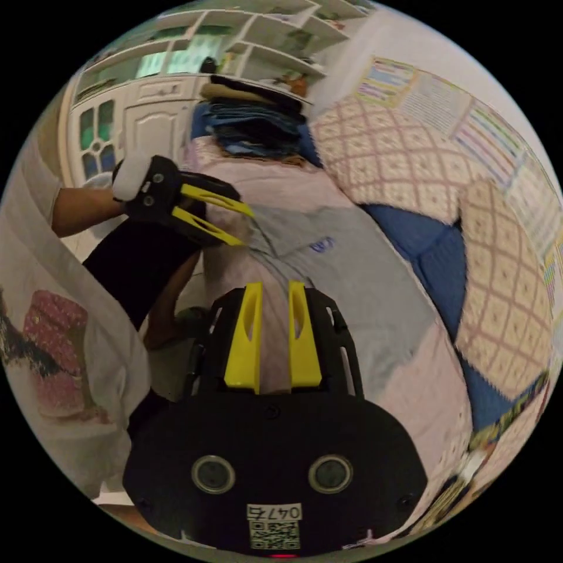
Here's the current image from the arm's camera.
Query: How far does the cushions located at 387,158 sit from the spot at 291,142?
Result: About 49.0 cm, straight-line.
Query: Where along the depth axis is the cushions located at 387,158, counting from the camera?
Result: About 56.1 cm.
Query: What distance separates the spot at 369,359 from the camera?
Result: Close to 30.4 cm.
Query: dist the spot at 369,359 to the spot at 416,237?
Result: That's roughly 61.9 cm.
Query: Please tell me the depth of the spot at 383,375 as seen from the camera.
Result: About 29.5 cm.
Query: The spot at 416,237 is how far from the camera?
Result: That's 57.7 cm.
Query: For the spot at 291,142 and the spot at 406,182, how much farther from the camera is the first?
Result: Approximately 11.5 cm.
